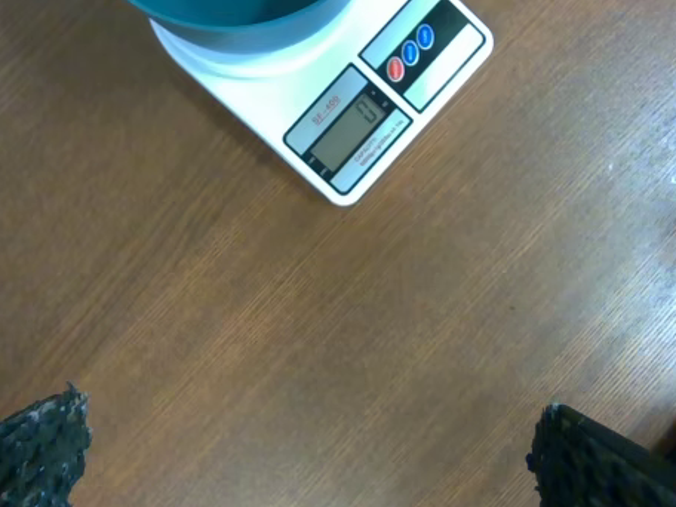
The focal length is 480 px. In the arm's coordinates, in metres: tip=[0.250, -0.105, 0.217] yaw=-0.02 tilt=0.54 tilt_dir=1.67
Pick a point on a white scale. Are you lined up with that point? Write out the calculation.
White scale: pixel (338, 97)
Going straight down, the gripper lands at: (339, 334)
Error right in the image ≈ -0.001 m
Error up in the image ≈ 0.153 m
Image right, in the arm's axes = (cos(yaw), sin(yaw)) = (cos(-0.02), sin(-0.02)) = (1.000, -0.020)
Image up, in the arm's axes = (-sin(yaw), cos(yaw)) = (0.020, 1.000)
Move = error right × image right + error up × image up = -0.001 × (1.000, -0.020) + 0.153 × (0.020, 1.000) = (0.002, 0.153) m
New position = tip + move = (0.250, -0.105) + (0.002, 0.153) = (0.252, 0.048) m
Length of the move = √(0.002² + 0.153²) = 0.153 m
Lined up (within 0.02 m)? 0.153 ≥ 0.02, so no
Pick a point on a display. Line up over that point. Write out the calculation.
Display: pixel (365, 114)
Going straight down, the gripper lands at: (339, 334)
Error right in the image ≈ 0.016 m
Error up in the image ≈ 0.142 m
Image right, in the arm's axes = (cos(yaw), sin(yaw)) = (cos(-0.02), sin(-0.02)) = (1.000, -0.020)
Image up, in the arm's axes = (-sin(yaw), cos(yaw)) = (0.020, 1.000)
Move = error right × image right + error up × image up = 0.016 × (1.000, -0.020) + 0.142 × (0.020, 1.000) = (0.019, 0.142) m
New position = tip + move = (0.250, -0.105) + (0.019, 0.142) = (0.269, 0.037) m
Length of the move = √(0.019² + 0.142²) = 0.143 m
Lined up already (within 0.02 m)? 0.143 ≥ 0.02, so no
